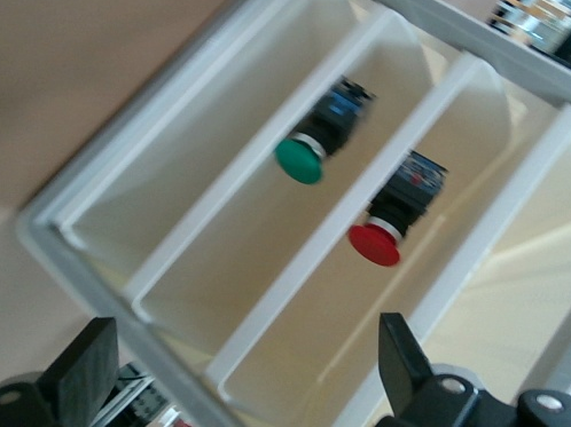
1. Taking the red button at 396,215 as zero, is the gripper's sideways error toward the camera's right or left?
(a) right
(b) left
b
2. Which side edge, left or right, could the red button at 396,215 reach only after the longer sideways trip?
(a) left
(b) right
a
